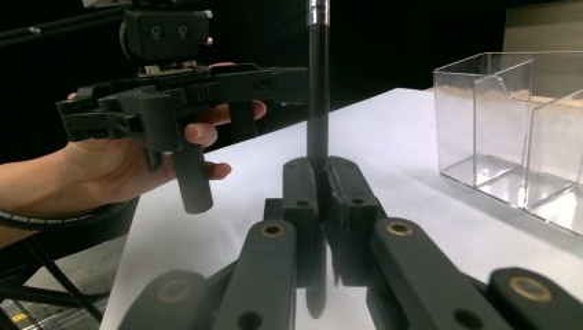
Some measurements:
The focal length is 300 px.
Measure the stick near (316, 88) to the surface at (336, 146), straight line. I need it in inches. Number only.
13.1
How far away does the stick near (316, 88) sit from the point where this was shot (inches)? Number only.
3.3
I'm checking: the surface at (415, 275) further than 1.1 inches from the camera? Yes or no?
yes
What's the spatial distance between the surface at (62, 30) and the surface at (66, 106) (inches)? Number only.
34.3
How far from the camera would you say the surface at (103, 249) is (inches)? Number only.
66.6
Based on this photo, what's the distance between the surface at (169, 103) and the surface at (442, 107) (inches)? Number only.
8.8
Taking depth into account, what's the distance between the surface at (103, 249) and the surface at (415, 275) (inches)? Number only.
79.6
